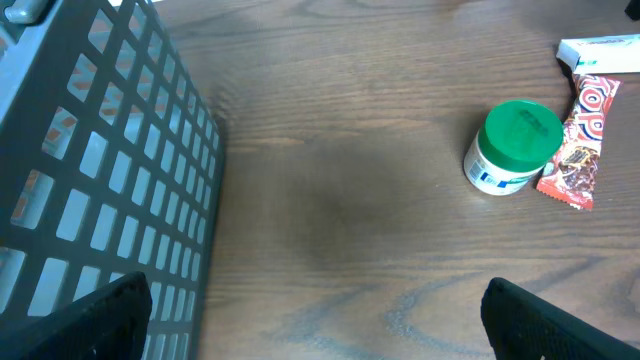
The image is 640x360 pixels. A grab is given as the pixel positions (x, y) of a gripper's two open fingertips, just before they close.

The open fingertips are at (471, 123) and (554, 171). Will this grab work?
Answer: Yes

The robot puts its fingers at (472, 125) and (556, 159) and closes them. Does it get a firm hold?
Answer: Yes

